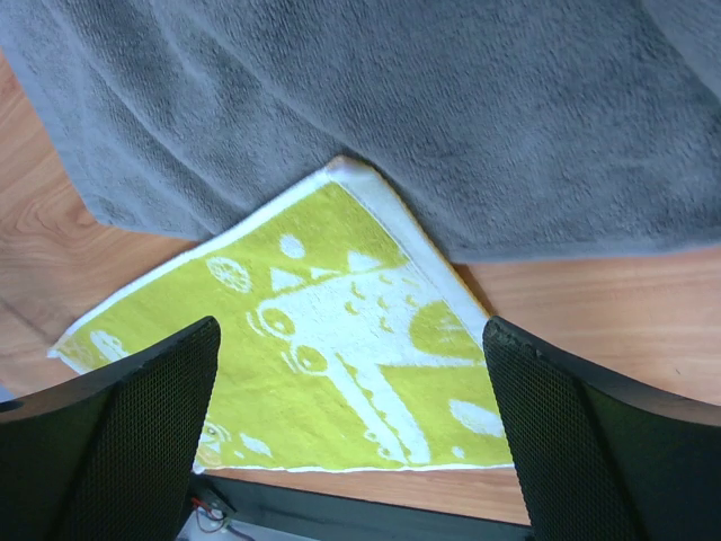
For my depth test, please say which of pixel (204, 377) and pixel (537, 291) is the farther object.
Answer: pixel (537, 291)
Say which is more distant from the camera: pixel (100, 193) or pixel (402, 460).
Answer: pixel (402, 460)
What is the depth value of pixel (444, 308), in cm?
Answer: roughly 22.8 cm
